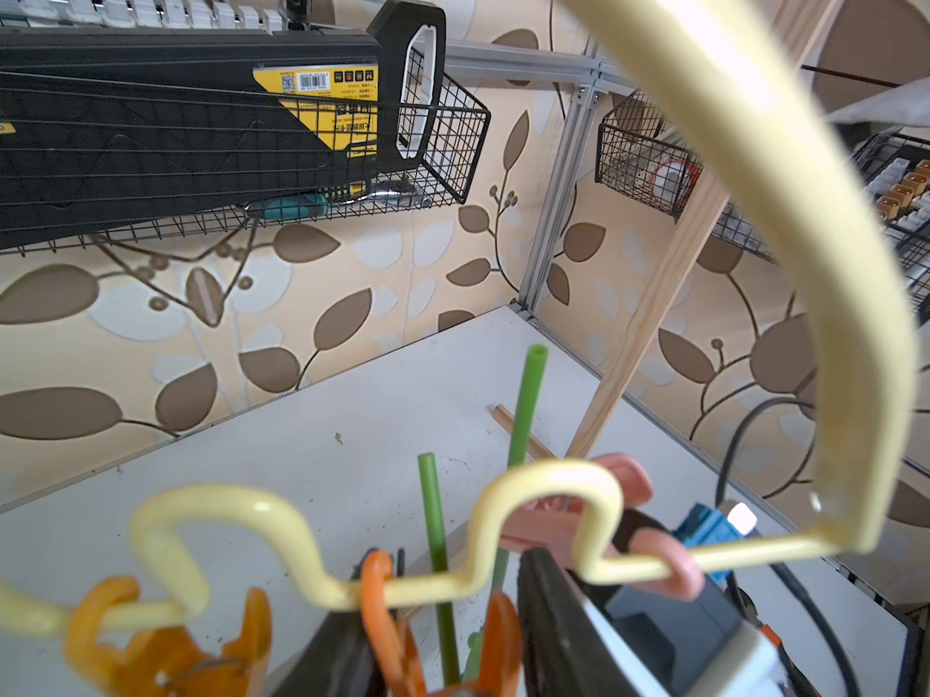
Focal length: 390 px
how far to the orange clothespin @ (388, 635) from the fingertips
Roughly is fine. 3 cm
